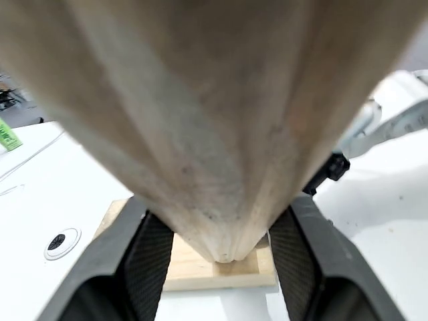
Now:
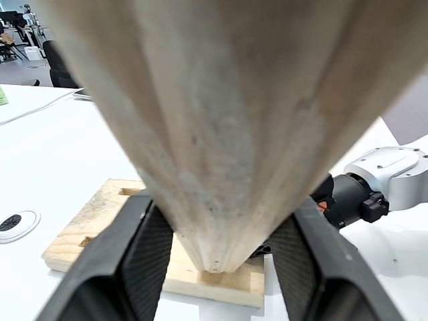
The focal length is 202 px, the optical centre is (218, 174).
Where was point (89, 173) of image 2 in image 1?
[111, 187]
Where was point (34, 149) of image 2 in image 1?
[58, 178]
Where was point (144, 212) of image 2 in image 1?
on the gripper
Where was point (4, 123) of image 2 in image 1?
[25, 162]
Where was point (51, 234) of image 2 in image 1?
hidden
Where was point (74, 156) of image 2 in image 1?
[94, 176]
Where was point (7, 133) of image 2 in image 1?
[31, 170]
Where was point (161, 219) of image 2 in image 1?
on the gripper
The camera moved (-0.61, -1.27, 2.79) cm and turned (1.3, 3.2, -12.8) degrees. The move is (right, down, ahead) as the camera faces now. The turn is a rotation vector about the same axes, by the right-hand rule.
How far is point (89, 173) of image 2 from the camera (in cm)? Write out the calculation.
Same point in image 1: (111, 187)
Lens distortion: small
Corrected for the turn = (111, 187) rotated by (-1.3, -3.2, 12.8) degrees = (95, 166)
Disparity in y = 166 - 173 = -7 px, too small to triangulate
Estimated depth ~ 34.1 cm
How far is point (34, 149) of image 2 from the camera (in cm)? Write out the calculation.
Same point in image 1: (58, 178)
Lens distortion: small
Corrected for the turn = (58, 178) rotated by (-1.3, -3.2, 12.8) degrees = (42, 144)
Disparity in x = 42 - 34 = 8 px, too small to triangulate
Estimated depth ~ 40.0 cm
